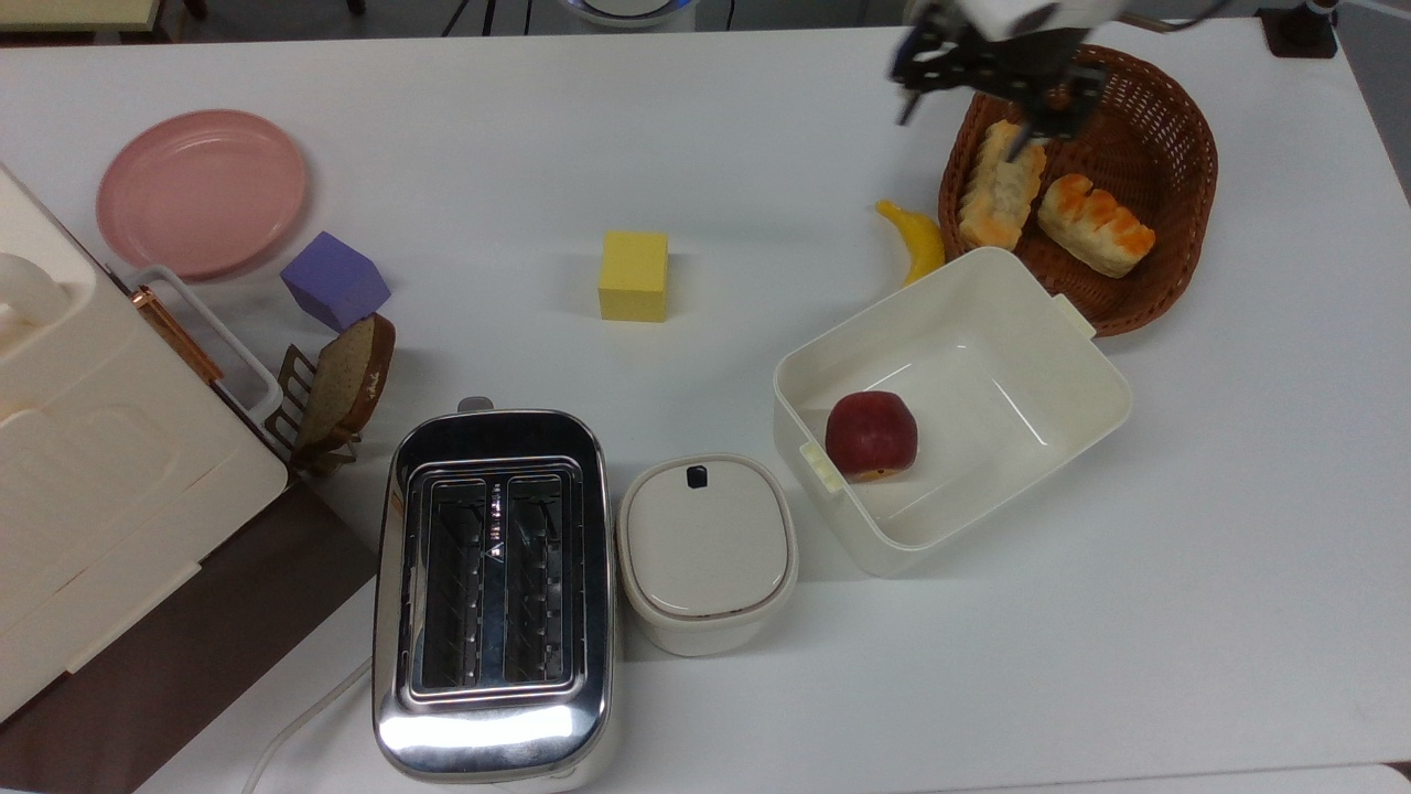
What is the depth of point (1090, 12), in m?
0.609
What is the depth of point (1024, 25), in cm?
60.0
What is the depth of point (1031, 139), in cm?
76.6
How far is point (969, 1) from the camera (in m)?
0.594
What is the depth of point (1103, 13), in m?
0.616
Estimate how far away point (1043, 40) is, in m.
0.642
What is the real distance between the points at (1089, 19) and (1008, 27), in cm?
6.4
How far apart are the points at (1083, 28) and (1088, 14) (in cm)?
2.7
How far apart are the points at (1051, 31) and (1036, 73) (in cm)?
4.0
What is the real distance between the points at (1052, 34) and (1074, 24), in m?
0.016
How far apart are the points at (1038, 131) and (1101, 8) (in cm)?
14.4
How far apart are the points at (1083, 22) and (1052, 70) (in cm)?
5.6
